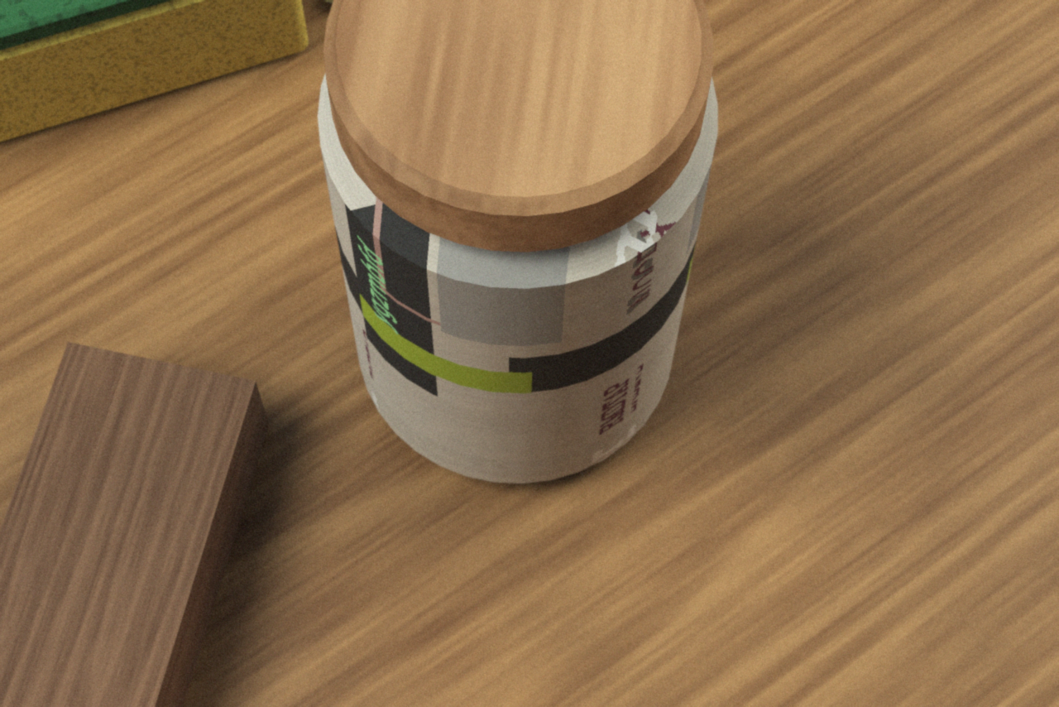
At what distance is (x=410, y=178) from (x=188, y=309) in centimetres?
12.4

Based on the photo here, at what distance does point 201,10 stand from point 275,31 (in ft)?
0.066

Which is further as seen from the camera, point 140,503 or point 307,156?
point 307,156

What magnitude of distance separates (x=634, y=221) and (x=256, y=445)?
111mm

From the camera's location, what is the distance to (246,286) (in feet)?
1.229

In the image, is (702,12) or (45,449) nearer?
(702,12)

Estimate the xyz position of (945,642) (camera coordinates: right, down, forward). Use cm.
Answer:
(7.9, 5.5, 34.4)

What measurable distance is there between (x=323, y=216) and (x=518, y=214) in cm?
13.0

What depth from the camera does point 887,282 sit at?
377mm

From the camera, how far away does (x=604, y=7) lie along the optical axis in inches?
10.72

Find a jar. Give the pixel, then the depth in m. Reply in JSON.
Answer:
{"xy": [517, 216], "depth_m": 0.260}

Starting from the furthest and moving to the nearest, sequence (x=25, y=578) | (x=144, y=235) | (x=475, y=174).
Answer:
(x=144, y=235), (x=25, y=578), (x=475, y=174)

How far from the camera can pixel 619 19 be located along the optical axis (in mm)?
271

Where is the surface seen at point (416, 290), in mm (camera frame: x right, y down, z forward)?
(-18, -10, 285)

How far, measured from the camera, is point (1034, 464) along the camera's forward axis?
360 mm

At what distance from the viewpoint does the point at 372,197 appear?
0.910 ft

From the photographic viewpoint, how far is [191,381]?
342 millimetres

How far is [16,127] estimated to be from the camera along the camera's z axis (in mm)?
384
